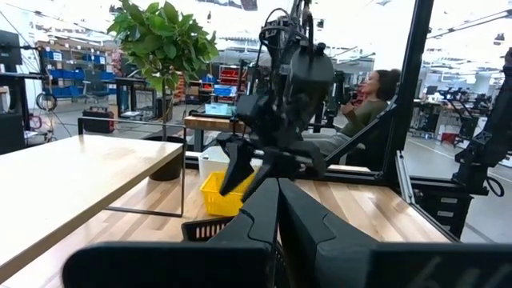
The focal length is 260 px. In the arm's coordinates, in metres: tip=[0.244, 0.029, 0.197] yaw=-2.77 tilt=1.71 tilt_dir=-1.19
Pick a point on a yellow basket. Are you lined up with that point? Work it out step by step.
Yellow basket: pixel (222, 205)
Where the gripper would land if it went straight down: below the image
Error right in the image ~ -0.067 m
Error up in the image ~ 0.373 m
Image right, in the arm's axes = (cos(yaw), sin(yaw)) = (cos(-2.77), sin(-2.77)) = (-0.932, -0.363)
Image up, in the arm's axes = (-sin(yaw), cos(yaw)) = (0.363, -0.932)
Move = error right * image right + error up * image up = -0.067 * (-0.932, -0.363) + 0.373 * (0.363, -0.932) = (0.198, -0.323) m
Target = tip + move = (0.244, 0.029) + (0.198, -0.323) = (0.442, -0.294) m
Distance to move = sqrt(0.198**2 + (-0.323)**2) = 0.379 m
Lined up (within 0.02 m)? 0.379 >= 0.02, so no
